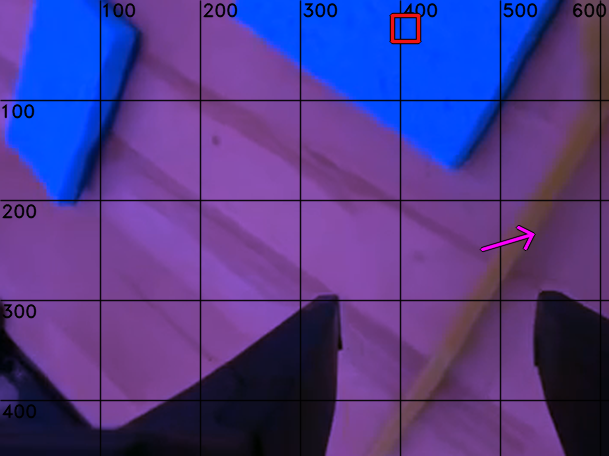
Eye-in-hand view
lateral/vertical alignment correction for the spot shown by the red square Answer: 0.003 m to the left and 0.050 m up
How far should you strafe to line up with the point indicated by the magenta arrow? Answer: 0.038 m to the right
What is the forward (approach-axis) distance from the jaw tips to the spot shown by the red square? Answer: About 0.089 m
